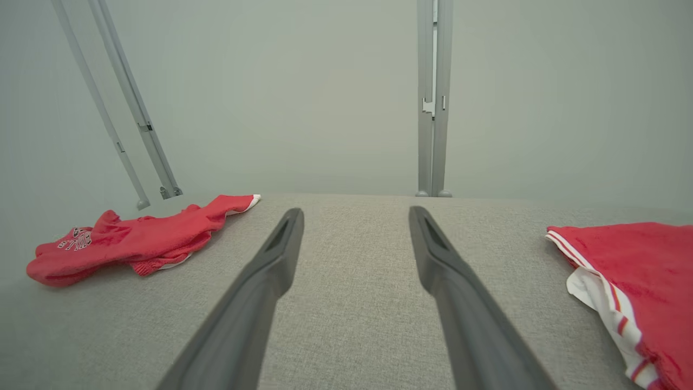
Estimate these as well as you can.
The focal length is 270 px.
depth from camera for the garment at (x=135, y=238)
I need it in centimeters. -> About 39.6 centimeters from the camera.
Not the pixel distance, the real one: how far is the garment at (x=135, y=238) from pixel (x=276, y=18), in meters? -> Looks like 0.641 meters.
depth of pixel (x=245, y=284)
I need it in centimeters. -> Estimated at 7.4 centimeters.
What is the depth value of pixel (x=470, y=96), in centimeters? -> The depth is 66.0 centimeters.
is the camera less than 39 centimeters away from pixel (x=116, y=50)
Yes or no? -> no
